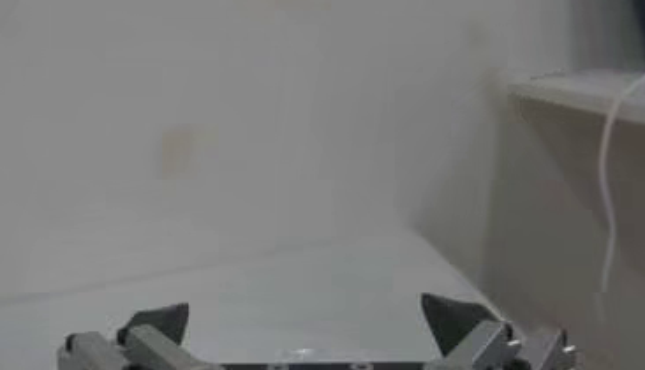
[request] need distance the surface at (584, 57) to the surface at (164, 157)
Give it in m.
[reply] 0.510 m.
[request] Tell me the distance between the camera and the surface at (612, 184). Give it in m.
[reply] 0.758 m.
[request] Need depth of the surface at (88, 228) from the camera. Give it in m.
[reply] 0.633 m.
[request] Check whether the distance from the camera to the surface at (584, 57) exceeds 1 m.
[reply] No.
